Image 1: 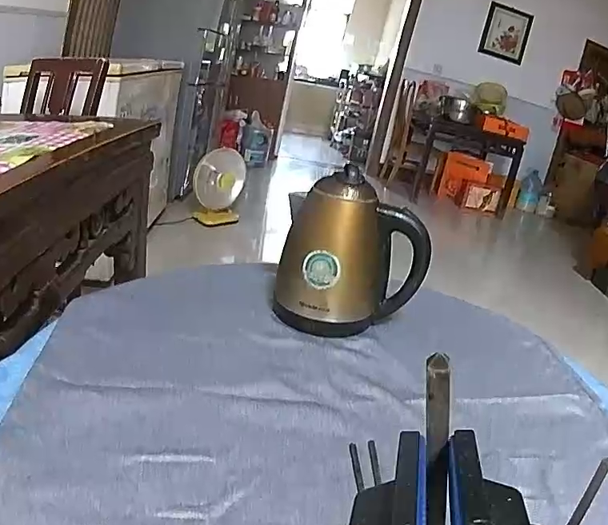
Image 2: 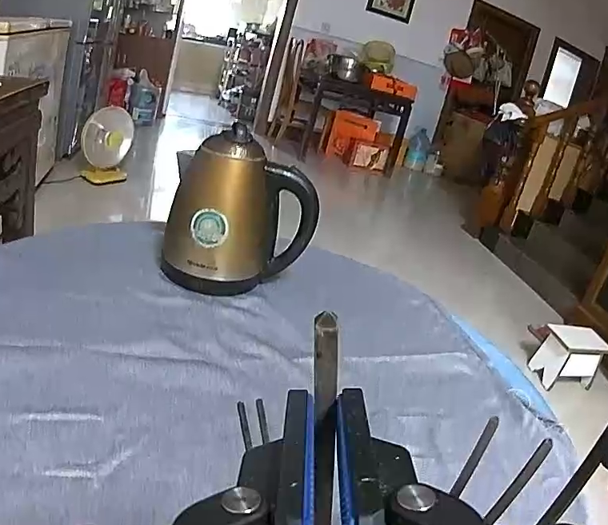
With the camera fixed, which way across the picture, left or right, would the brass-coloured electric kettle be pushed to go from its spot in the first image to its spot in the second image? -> left
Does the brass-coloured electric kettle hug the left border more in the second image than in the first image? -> yes
